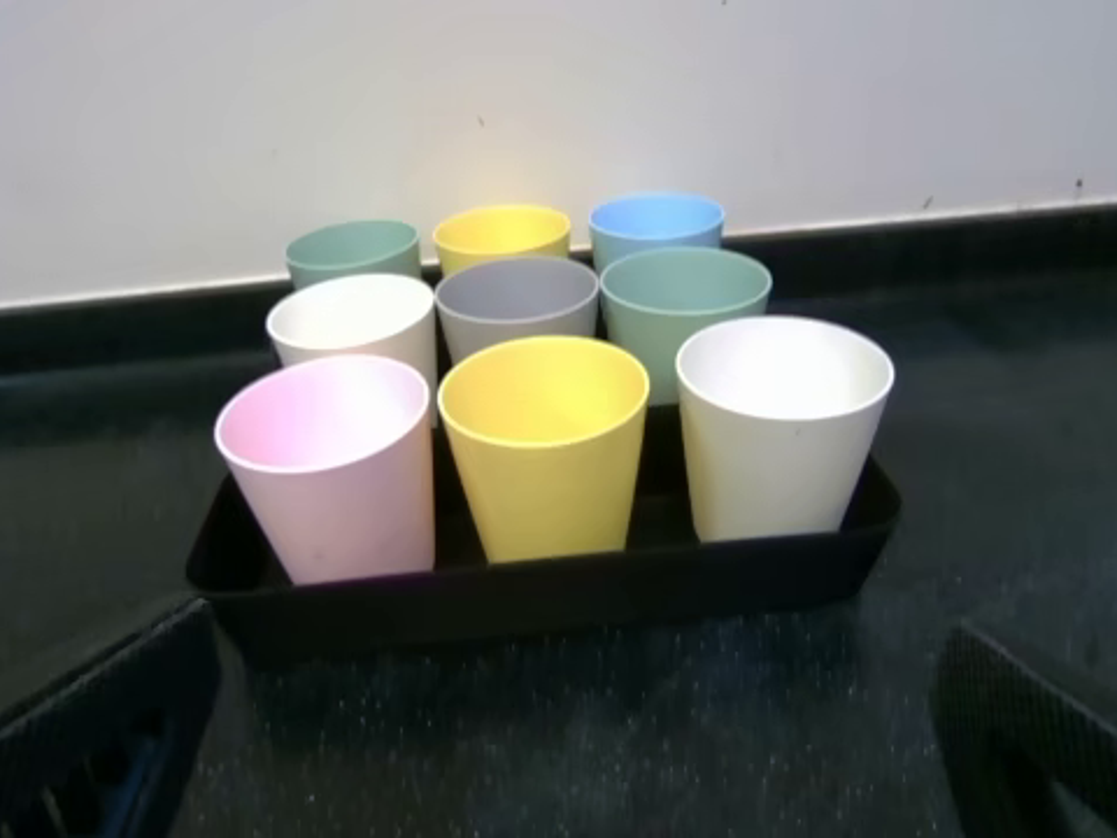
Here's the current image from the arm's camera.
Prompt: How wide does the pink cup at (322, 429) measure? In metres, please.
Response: 0.064 metres

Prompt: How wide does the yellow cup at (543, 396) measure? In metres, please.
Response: 0.063 metres

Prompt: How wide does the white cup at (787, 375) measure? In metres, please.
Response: 0.065 metres

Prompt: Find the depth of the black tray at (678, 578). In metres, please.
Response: 0.271 metres

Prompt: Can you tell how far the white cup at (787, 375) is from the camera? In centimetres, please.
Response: 29.5 centimetres

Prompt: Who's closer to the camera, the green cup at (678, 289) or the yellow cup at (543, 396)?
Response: The yellow cup

